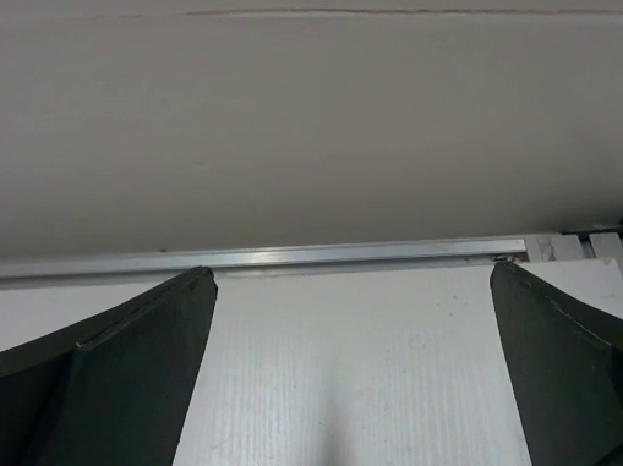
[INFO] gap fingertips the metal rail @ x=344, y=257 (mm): 181
